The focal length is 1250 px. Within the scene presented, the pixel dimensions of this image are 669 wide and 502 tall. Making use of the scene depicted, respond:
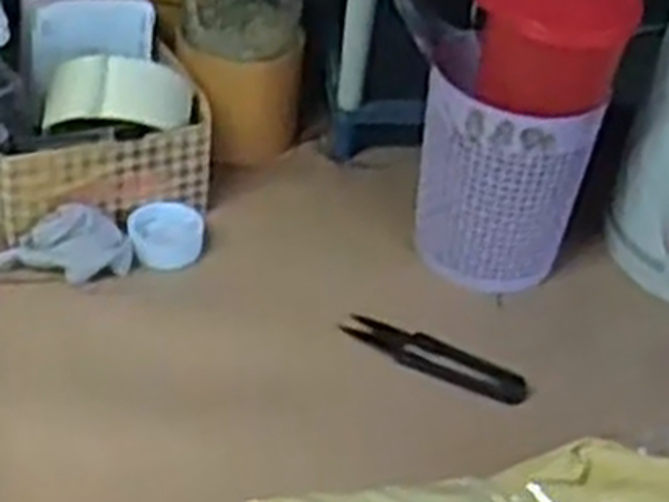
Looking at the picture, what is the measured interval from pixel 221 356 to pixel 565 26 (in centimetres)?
24.1

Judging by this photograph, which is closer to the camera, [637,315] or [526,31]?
[526,31]

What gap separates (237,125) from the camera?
2.503 feet

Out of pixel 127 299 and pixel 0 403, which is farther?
pixel 127 299

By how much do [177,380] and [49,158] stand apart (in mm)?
140

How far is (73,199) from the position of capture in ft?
2.223

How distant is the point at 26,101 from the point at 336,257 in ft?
0.668

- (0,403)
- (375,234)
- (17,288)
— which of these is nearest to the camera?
(0,403)

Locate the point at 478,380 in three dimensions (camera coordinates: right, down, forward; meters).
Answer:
(0.073, 0.066, 0.648)

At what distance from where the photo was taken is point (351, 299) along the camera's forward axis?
2.270ft

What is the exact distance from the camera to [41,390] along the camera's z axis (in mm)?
601

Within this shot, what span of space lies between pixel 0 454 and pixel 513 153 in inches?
11.43

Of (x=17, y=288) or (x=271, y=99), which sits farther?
(x=271, y=99)

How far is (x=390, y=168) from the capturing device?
77.8 cm

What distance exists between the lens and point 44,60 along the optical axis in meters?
0.726

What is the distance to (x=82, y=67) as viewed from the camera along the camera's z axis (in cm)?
67.6

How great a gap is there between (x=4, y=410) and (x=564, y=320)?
0.301 metres

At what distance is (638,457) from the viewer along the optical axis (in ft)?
1.855

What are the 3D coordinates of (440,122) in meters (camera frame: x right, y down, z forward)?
(0.056, -0.068, 0.663)

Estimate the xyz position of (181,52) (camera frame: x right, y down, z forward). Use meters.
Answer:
(-0.095, -0.122, 0.764)

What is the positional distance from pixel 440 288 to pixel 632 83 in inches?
6.56

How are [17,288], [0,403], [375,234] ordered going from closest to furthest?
[0,403], [17,288], [375,234]

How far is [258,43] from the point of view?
2.479ft
